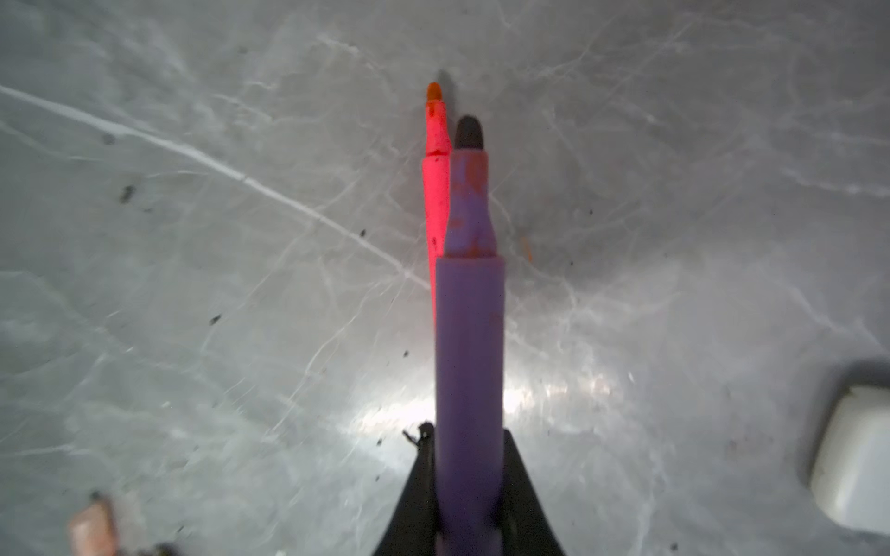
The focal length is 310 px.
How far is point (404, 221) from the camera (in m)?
0.14
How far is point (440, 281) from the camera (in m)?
0.06
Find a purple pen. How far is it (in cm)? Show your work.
Location: (471, 464)
Edge pixels: (436, 336), (503, 336)
Size in the image = 503 - 436 = 67 px
Real size ≈ 1.4 cm
Depth = focal length · real size / size in the image = 310 · 1.4 / 67 = 6.5 cm
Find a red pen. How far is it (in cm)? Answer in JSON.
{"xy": [434, 167], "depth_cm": 12.1}
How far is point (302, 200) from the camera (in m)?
0.15
